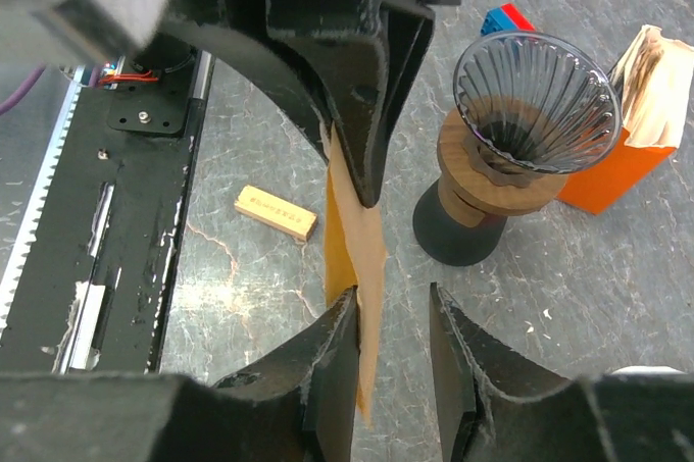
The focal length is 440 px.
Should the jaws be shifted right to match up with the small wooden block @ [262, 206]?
No.
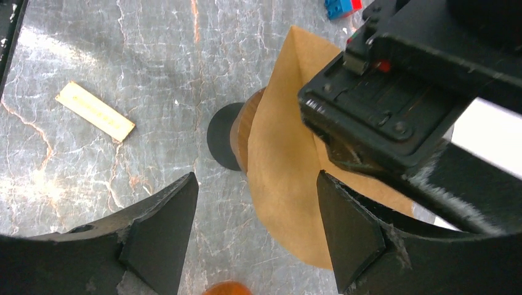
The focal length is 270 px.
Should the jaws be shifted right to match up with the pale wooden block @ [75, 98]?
No.
